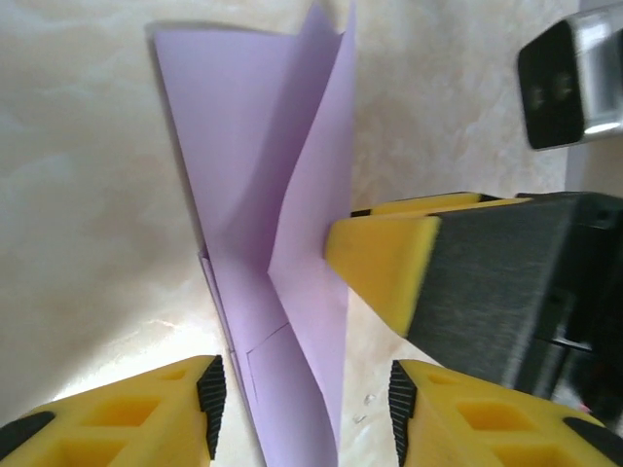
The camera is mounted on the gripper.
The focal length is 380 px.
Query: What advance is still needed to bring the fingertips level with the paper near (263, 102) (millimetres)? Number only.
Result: 68
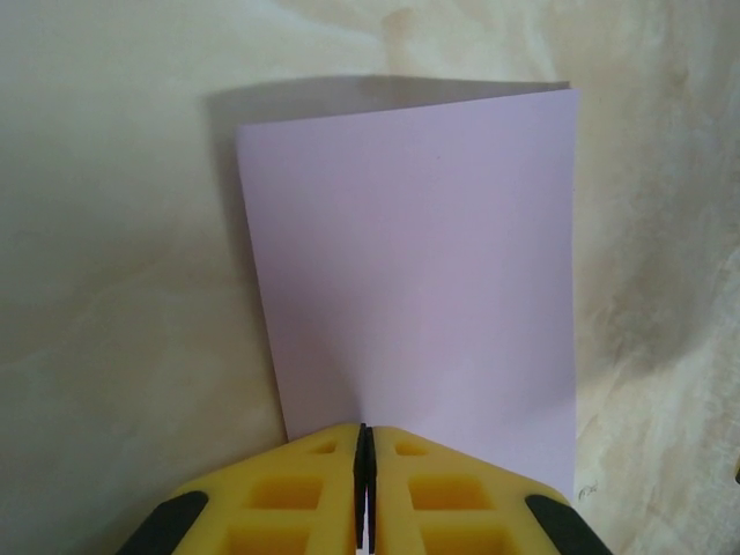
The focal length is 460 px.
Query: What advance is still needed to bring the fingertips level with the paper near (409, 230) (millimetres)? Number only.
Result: 20
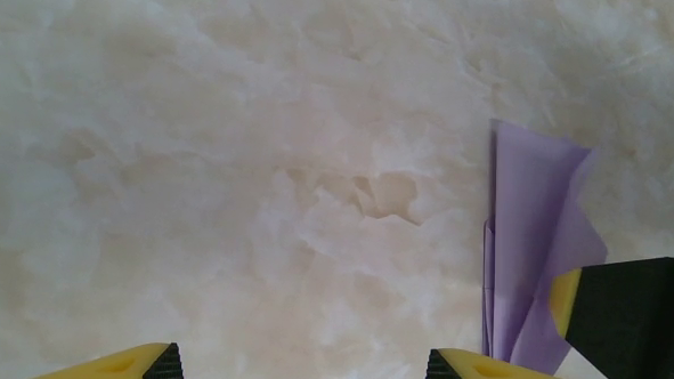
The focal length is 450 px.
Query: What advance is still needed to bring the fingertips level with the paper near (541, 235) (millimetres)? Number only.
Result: 174
